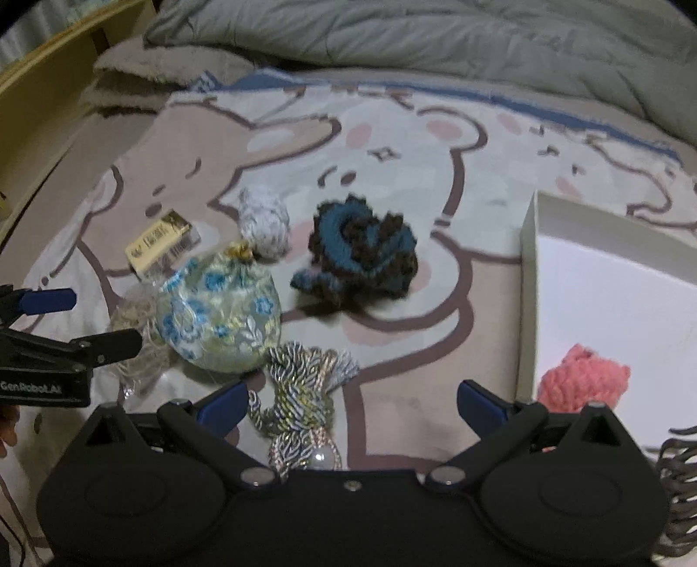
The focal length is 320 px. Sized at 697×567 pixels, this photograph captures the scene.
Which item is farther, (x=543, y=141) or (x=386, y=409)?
(x=543, y=141)

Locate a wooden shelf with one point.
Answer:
(52, 79)

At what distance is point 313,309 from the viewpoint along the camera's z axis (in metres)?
0.241

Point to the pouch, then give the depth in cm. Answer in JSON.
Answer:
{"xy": [222, 314], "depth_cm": 19.6}

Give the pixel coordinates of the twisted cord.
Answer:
(301,393)

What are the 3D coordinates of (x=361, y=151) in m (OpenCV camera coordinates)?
(0.006, -0.169, 0.335)

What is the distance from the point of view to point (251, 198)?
0.851 feet

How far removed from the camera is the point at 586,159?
32.1cm

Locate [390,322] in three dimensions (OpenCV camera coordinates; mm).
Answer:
(24, 14, 230)

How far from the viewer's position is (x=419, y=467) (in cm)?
18.0

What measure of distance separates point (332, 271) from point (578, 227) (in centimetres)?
22.3

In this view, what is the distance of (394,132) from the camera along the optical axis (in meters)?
0.349

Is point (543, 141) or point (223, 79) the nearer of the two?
point (543, 141)

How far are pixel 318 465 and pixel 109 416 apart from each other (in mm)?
127

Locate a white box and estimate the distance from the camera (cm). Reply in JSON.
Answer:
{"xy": [610, 297], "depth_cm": 22.1}

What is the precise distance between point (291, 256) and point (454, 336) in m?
0.147

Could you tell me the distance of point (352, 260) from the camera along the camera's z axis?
0.683ft

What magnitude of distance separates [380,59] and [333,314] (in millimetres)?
534

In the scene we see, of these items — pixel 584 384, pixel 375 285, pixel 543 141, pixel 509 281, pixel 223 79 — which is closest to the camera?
pixel 584 384

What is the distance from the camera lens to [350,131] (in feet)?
1.167

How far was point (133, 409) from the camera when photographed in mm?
209
